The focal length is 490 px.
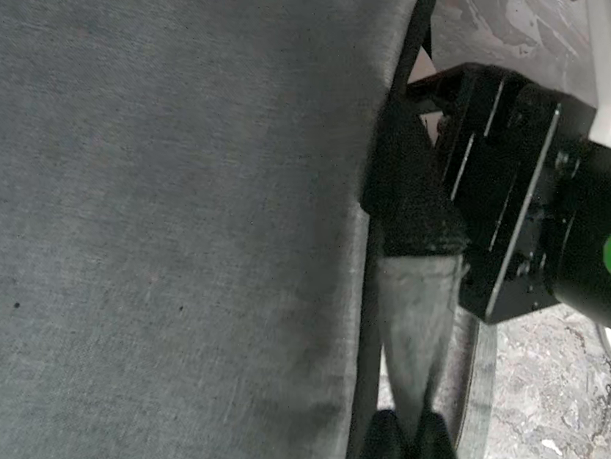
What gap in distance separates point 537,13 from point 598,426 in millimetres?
247

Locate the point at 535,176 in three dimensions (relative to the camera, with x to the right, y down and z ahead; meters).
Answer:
(0.067, -0.014, 0.133)

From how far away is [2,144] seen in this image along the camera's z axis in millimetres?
192

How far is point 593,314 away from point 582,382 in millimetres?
170

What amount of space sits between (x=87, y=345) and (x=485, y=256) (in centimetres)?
12.9

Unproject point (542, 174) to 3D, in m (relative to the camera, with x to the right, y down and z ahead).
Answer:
(0.070, -0.015, 0.133)

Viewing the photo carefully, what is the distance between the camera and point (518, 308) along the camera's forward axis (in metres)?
0.15

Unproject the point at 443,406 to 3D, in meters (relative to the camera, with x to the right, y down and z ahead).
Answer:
(0.077, 0.090, 0.269)

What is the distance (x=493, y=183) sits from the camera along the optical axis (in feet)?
0.47

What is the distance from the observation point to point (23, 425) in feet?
0.58

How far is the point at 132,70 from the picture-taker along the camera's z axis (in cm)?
20.0

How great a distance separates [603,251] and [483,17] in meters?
0.20

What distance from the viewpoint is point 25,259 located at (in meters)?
0.18

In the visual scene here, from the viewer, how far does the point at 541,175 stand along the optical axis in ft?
0.44

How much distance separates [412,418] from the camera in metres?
0.09

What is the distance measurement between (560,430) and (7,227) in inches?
11.04

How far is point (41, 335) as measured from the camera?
7.13 inches
